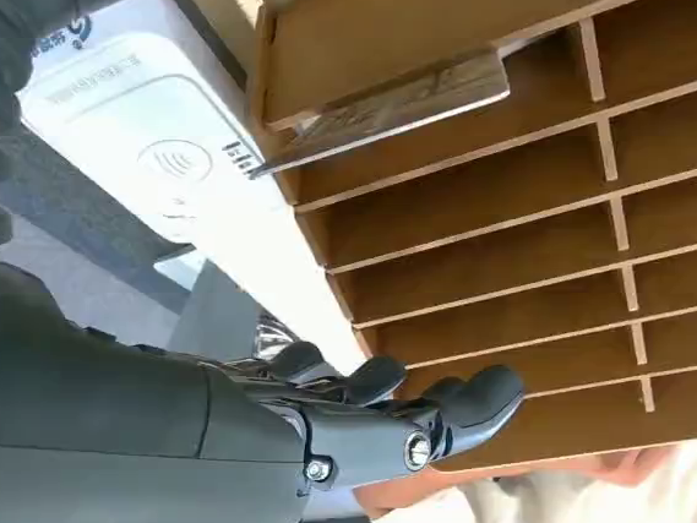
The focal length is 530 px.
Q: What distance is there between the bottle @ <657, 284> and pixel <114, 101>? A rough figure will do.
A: No bottle in view, so I can't say.
Q: Estimate the real-world distance between pixel <239, 341> and pixel <65, 66>. A rough figure will do.
A: Straight line: 52 inches.
Q: Please estimate how far pixel <570, 354> lies from the white card reader @ <151, 143>. A rough figure will do.
A: 7 inches or so.
